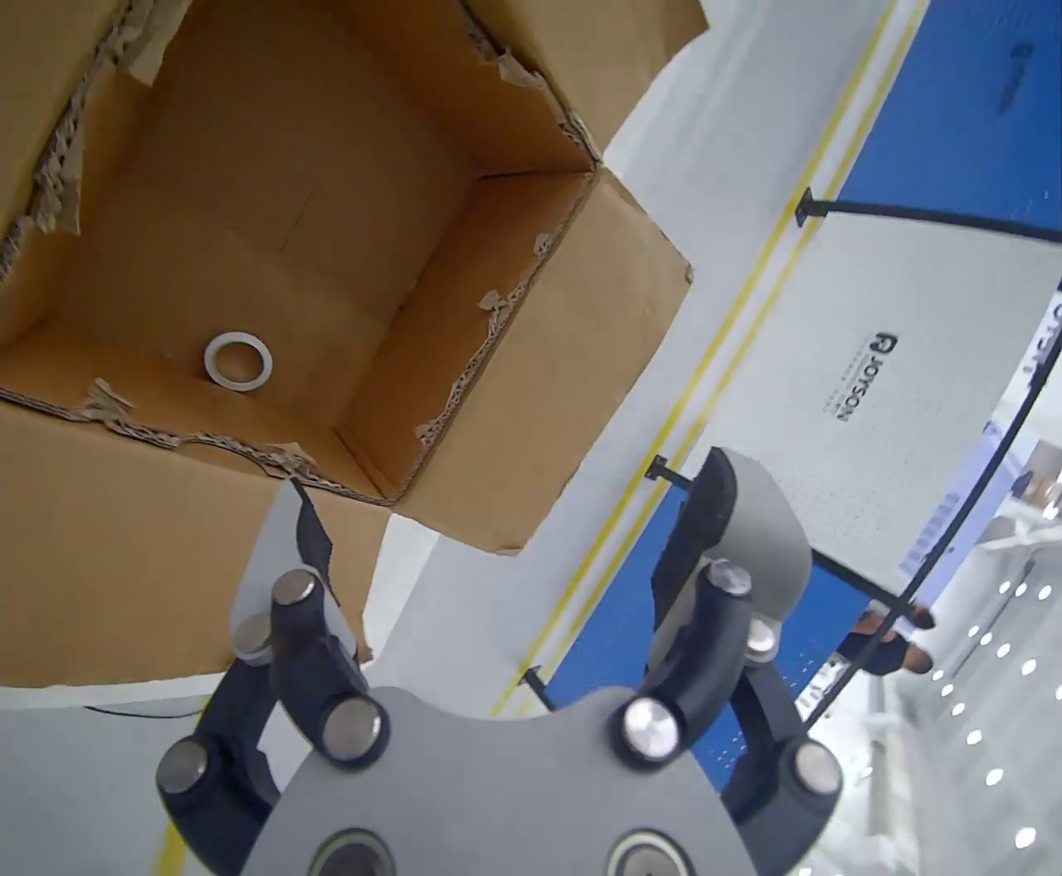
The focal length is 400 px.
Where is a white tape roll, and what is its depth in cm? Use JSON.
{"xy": [226, 338], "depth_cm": 30.9}
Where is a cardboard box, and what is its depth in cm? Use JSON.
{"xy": [385, 192], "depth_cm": 34.4}
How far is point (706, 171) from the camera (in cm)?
138.0
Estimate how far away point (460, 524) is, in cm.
29.4
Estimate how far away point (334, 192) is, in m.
0.322
